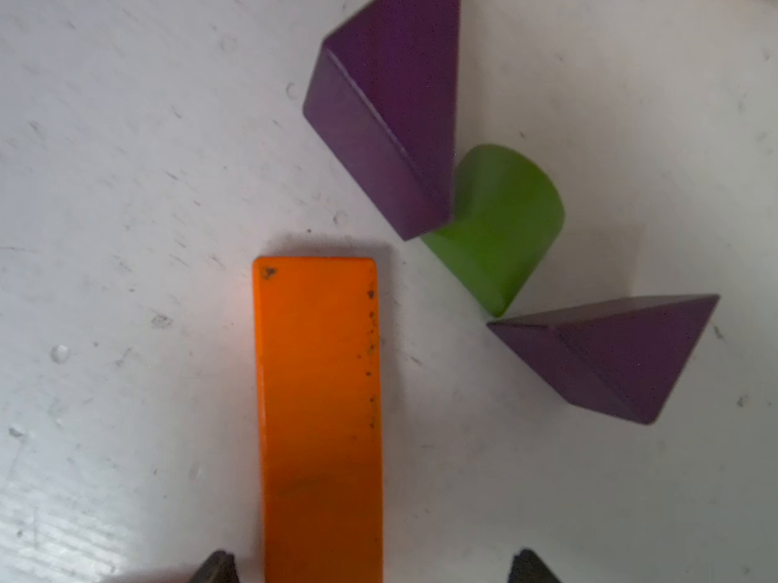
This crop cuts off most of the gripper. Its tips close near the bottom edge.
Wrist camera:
I'm teleoperating. How do I nudge the gripper in its own frame to get to the orange block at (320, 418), in millimeters?
left 13 mm; up 28 mm; forward 17 mm
How much lateral travel brings the tool tip in line with the purple triangles, in millimeters?
right 60 mm
By how much should the gripper move forward to bring its tips level with the purple triangles, in millimeters?
~31 mm
